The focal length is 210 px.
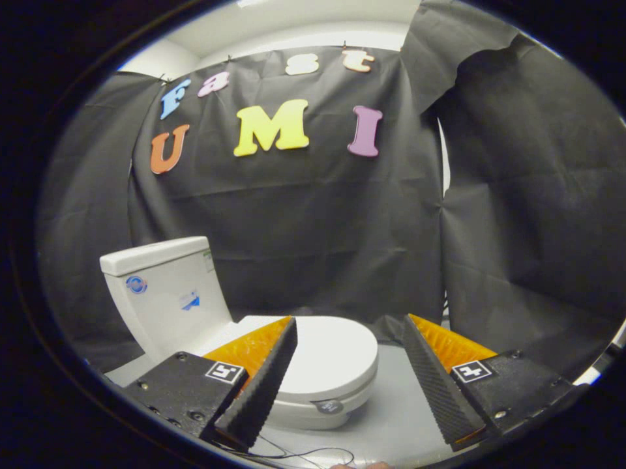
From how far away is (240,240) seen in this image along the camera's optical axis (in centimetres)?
94.9

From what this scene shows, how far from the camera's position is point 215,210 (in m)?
0.926

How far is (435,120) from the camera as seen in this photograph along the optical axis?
0.671 m

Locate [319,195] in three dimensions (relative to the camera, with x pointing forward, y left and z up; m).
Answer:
(0.894, -0.026, 0.195)

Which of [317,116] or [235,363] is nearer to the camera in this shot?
[235,363]

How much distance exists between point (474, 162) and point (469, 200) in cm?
15.8

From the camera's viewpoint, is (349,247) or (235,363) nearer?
(235,363)

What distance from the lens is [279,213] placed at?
0.916 metres

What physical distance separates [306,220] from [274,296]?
18.29 inches

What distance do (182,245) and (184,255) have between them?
0.087ft

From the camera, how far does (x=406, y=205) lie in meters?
0.829

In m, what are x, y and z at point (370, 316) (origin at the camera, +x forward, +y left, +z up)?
(0.974, -0.277, -0.484)

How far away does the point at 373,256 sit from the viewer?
92.2 cm

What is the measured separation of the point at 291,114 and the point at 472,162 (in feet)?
2.556

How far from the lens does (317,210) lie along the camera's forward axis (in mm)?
909

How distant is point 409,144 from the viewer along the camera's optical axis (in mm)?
770

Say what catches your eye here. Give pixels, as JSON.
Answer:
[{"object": "thin dark wire", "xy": [300, 452]}, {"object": "lid", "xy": [333, 355]}]
